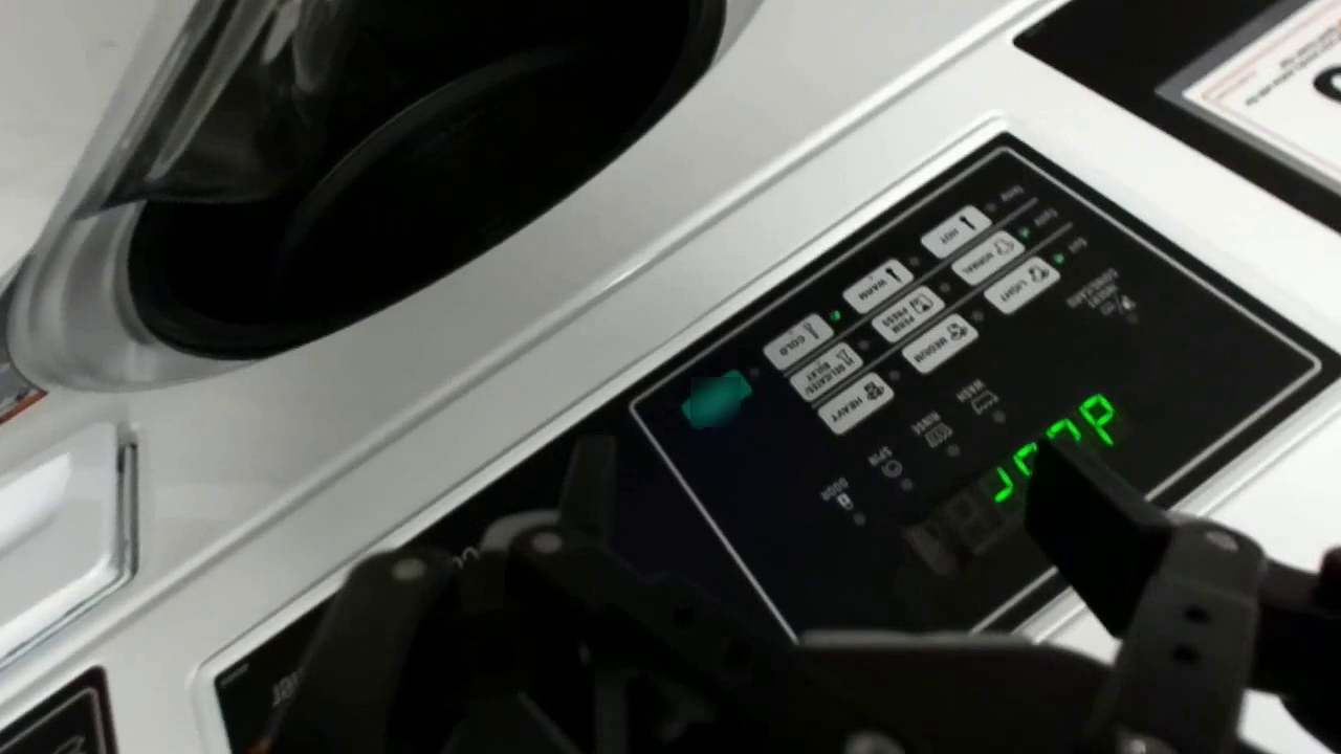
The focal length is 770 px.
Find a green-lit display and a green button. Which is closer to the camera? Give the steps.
Green-lit display: at (1098, 421), depth ≈ 22.6 cm
Green button: at (718, 400), depth ≈ 25.8 cm
Depths: 22.6 < 25.8
Answer: green-lit display
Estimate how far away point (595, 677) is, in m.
0.098
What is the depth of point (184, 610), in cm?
27.2
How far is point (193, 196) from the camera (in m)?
0.415
